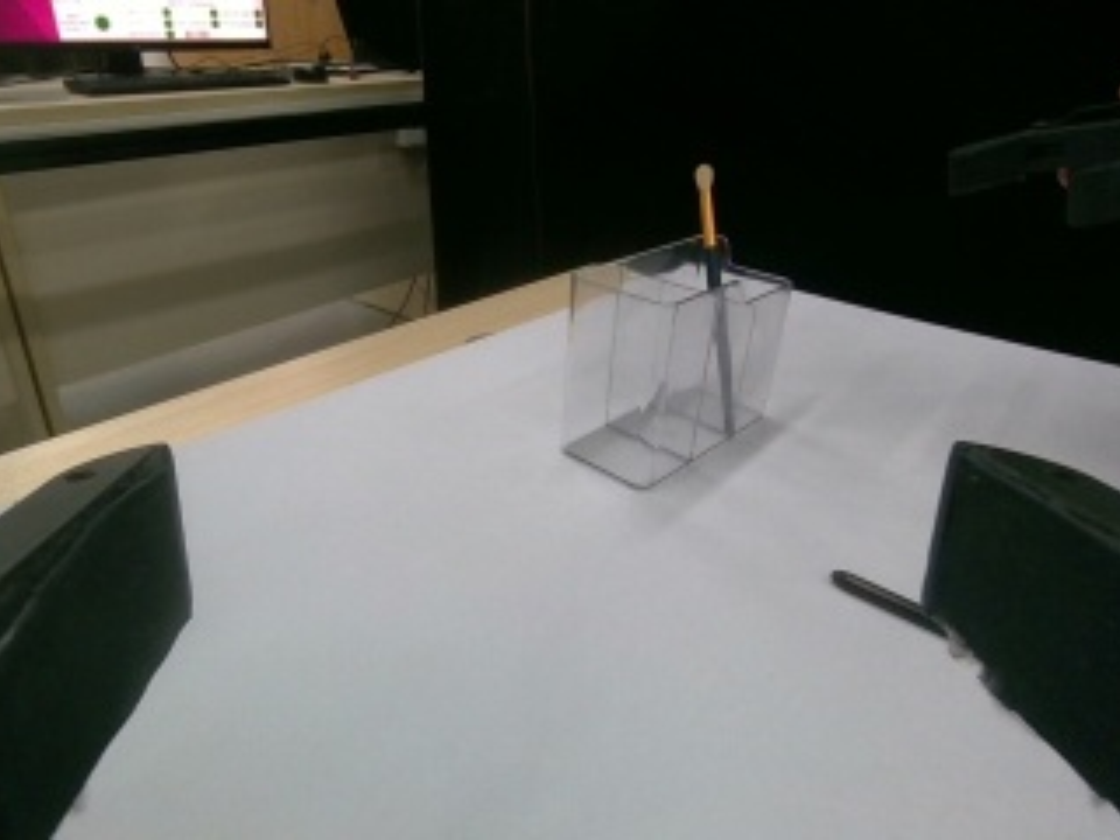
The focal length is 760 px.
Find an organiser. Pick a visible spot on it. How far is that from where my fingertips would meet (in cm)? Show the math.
Where the fingertips would meet: at (545, 471), depth ~ 11.4 cm
Organiser: at (677, 358), depth ~ 36.0 cm
Ahead = object depth - fingertip depth = 36.0 - 11.4 = 24.6 cm
Right of the fingertips ~ 8.3 cm
Down from the fingertips ~ -3.7 cm
Total distance = sqrt(ahead**2 + right**2 + down**2) = sqrt(24.6**2 + 8.3**2 + (-3.7)**2) = 26.2 cm
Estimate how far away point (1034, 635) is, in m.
0.080
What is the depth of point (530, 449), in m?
0.426
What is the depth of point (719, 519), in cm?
36.8
